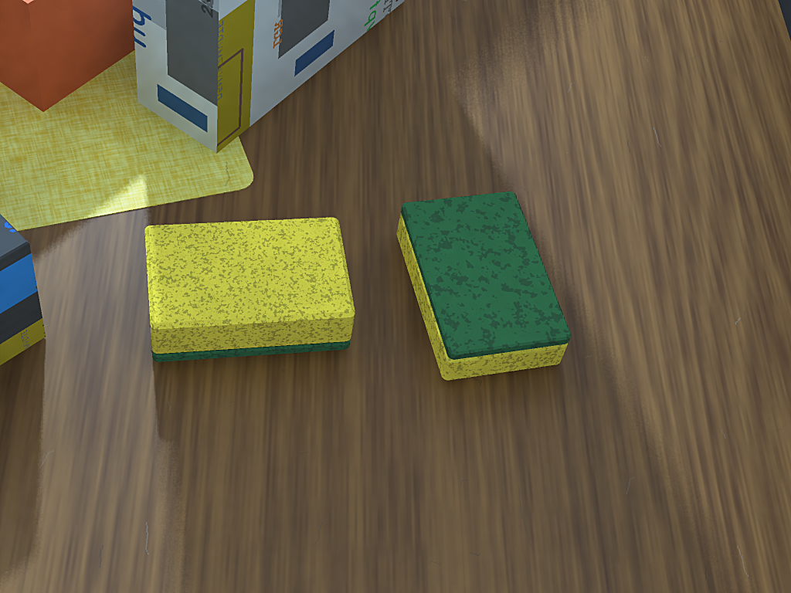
1. So which is further, the point at (5, 92) or the sponge at (247, 289)? Return JSON.
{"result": "point at (5, 92)"}
2. Which one is closer up, the point at (259, 92) or the point at (256, 306)? Return JSON.
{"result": "point at (256, 306)"}
3. Judging from the image, how far is the sponge at (247, 289) from the point at (232, 212)? Give it in m. Return JSON.
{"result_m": 0.079}
4. Range to the point at (205, 177)? Give it in m. Return JSON.
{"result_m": 0.654}
5. Please tell me the depth of the point at (751, 591) as seen from the camera. Give it in m. Return JSON.
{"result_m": 0.549}
6. please estimate depth for the point at (315, 140)
Give it in m. Return JSON.
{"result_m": 0.681}
